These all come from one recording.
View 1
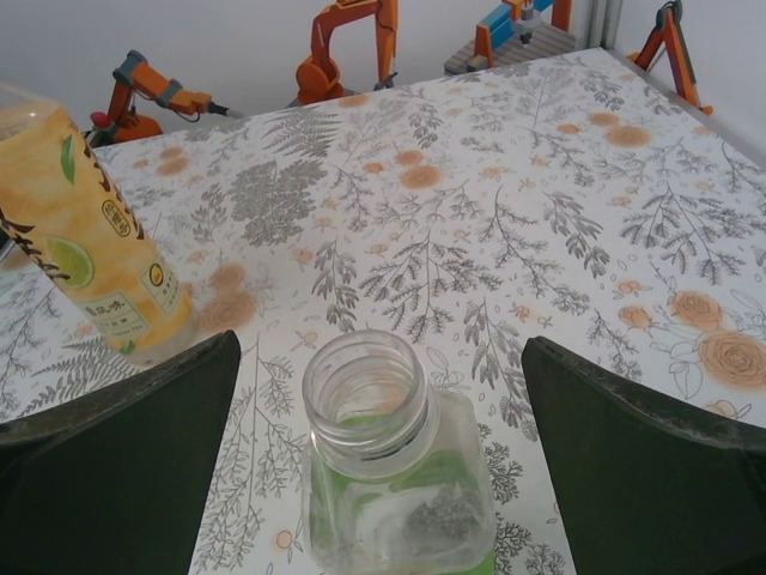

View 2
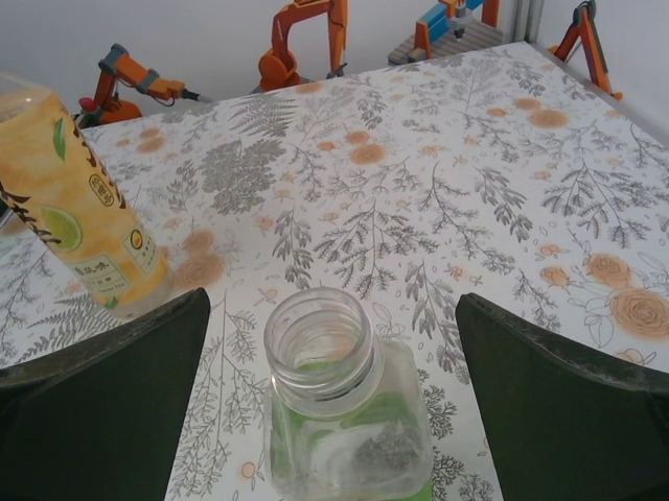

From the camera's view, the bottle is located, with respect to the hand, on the left.
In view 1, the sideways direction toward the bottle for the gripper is left.
